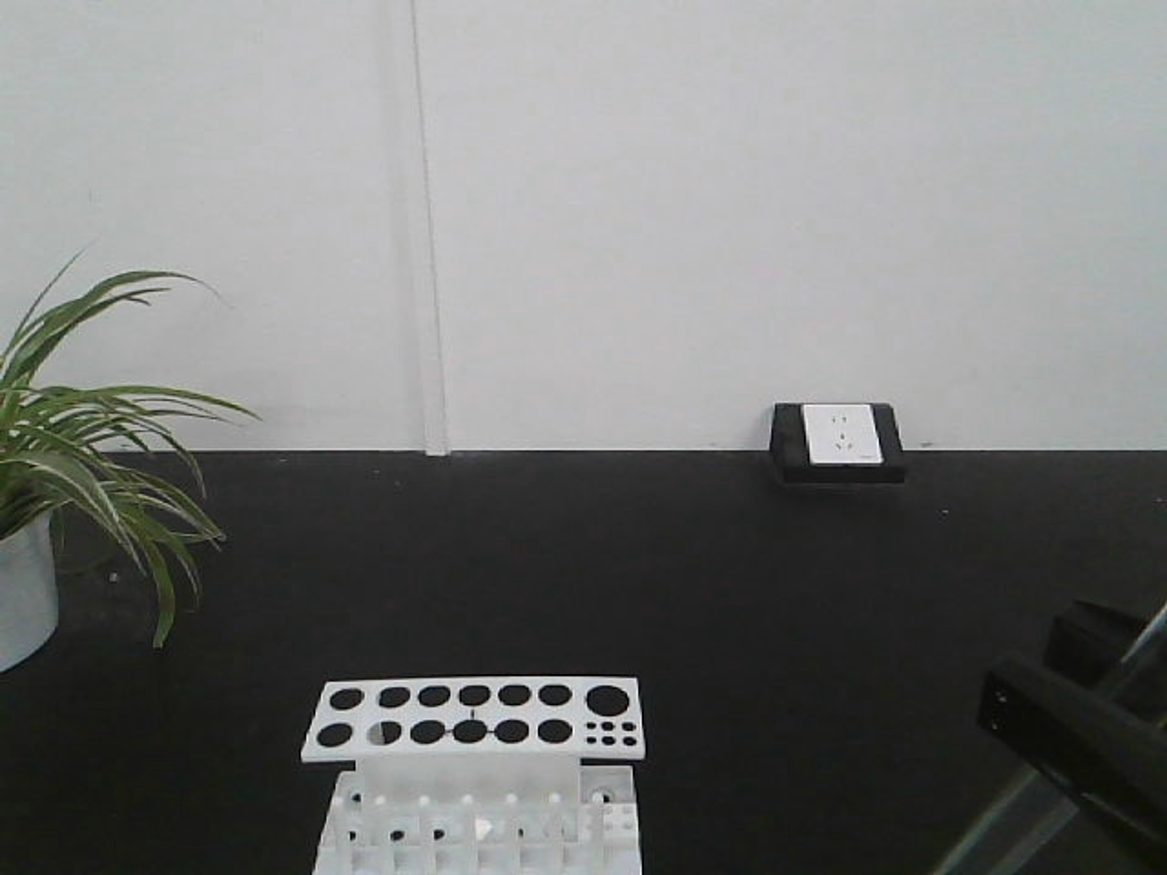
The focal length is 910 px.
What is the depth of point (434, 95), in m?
0.981
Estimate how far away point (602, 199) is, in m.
1.020
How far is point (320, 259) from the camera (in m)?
1.059
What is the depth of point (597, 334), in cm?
109.6
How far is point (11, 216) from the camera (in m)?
1.029
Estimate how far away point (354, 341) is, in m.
1.093
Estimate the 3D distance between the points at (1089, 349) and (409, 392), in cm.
82.7
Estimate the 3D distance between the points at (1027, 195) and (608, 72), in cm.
49.4
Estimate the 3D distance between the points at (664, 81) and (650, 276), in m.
0.213
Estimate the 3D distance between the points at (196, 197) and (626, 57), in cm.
51.0
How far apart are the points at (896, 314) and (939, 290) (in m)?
0.058
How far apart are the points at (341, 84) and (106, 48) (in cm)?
24.7
